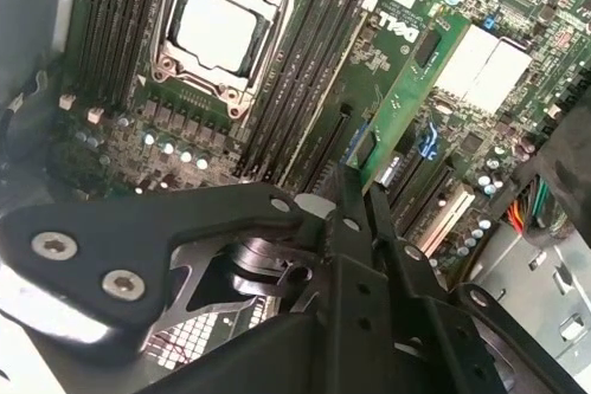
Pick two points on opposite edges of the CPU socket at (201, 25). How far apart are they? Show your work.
True span ≈ 7.6 cm
Endpoints: (159, 13), (277, 47)
Span in pixels = √((277 - 159)² + (47 - 13)²) = 123 px
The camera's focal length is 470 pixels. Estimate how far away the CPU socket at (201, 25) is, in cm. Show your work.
Depth = focal length · true span / span in pixels = 470 · 7.6 / 123 = 29.0 cm
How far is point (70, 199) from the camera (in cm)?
34.8
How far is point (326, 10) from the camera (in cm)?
28.3
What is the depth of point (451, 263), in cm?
37.2
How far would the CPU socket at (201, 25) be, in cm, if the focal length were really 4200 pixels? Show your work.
Depth = focal length · true span / span in pixels = 4200 · 7.6 / 123 = 259.5 cm
